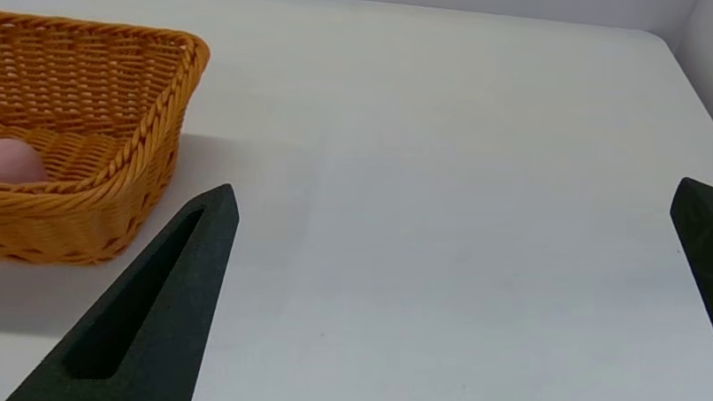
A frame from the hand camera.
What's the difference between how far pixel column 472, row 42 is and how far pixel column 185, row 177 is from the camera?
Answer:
approx. 186 millimetres
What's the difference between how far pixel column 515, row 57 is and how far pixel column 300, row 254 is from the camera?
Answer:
approx. 221 millimetres
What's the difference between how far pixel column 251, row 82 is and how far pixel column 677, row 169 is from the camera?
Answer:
approx. 83 millimetres
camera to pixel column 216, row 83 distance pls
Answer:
approx. 514 millimetres
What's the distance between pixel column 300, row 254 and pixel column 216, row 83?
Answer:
approx. 227 millimetres
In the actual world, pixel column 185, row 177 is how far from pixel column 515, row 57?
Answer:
approx. 350 millimetres
